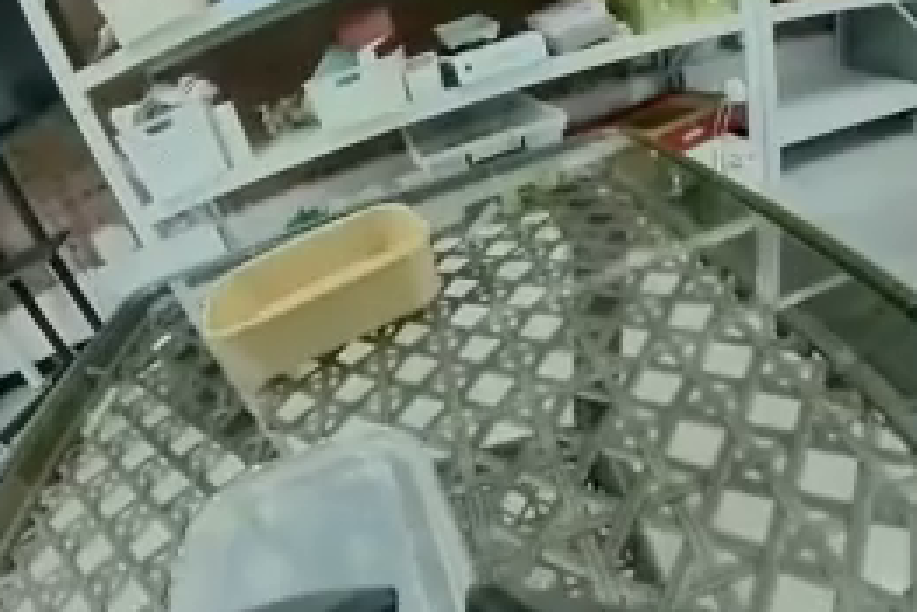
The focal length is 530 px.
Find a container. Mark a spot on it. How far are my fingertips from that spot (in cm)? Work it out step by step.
Where the fingertips would meet: at (400, 588), depth ~ 10.7 cm
Container: at (358, 274), depth ~ 33.0 cm
Ahead = object depth - fingertip depth = 33.0 - 10.7 = 22.3 cm
Right of the fingertips ~ -4.0 cm
Down from the fingertips ~ -9.4 cm
Total distance = sqrt(ahead**2 + right**2 + down**2) = sqrt(22.3**2 + (-4.0)**2 + (-9.4)**2) = 24.5 cm
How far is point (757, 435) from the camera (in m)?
0.211
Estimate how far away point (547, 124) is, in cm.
136.2
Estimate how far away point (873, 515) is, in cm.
16.3
